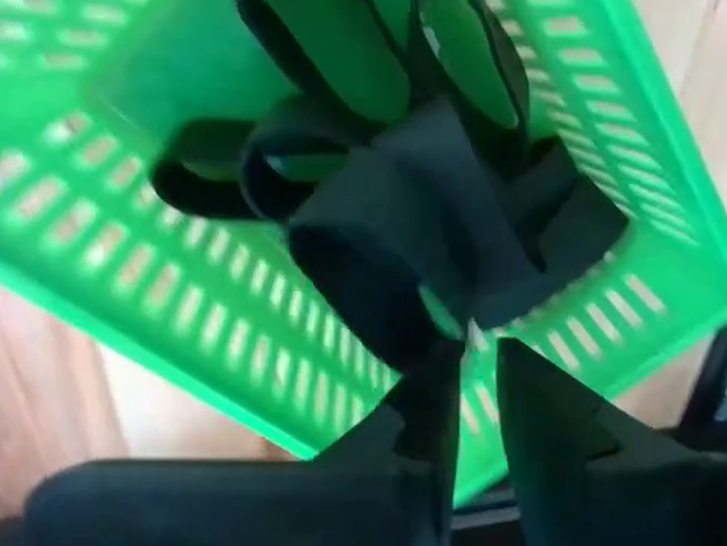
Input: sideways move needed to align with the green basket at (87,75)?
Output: left by 91 millimetres
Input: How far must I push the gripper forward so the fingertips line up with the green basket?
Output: 24 millimetres
